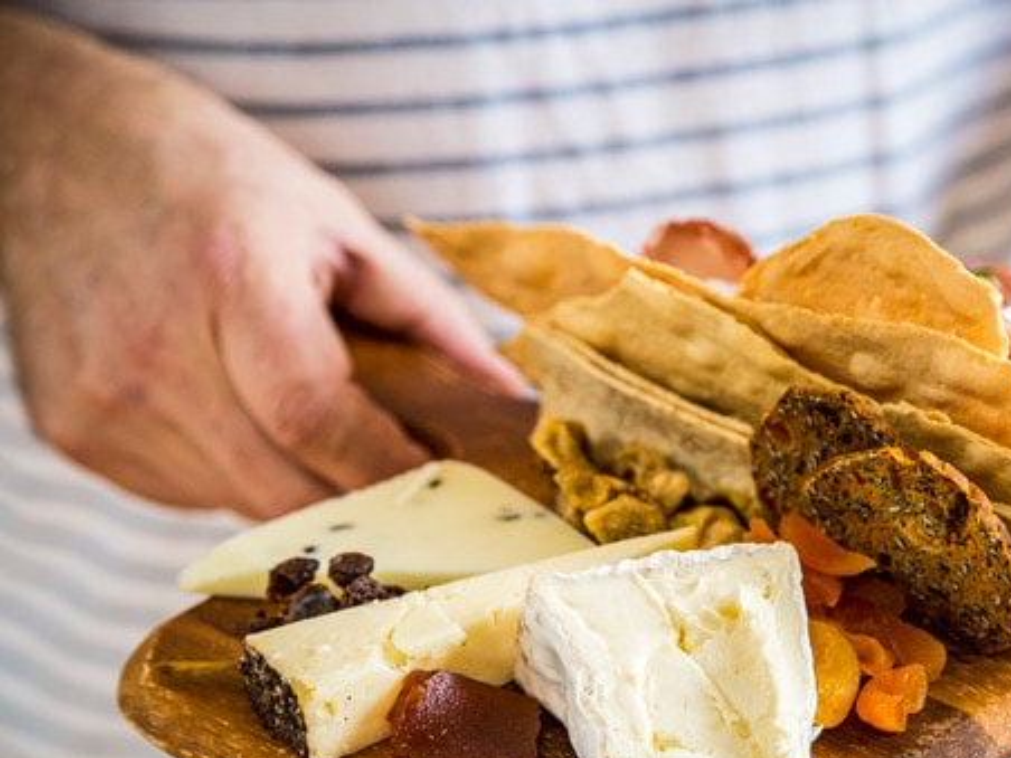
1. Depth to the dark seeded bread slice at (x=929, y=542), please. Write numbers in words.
Twenty-four inches.
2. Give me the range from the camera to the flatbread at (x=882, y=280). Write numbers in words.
Twenty-six inches.
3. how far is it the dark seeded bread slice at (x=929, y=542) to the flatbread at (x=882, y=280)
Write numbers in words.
Three inches.
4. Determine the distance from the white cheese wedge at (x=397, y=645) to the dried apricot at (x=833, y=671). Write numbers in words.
Four inches.
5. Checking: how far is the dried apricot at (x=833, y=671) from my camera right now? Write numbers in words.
Twenty-four inches.
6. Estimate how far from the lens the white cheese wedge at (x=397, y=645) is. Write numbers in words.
Twenty-four inches.
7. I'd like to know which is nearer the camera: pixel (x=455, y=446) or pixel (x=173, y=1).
Pixel (x=455, y=446).
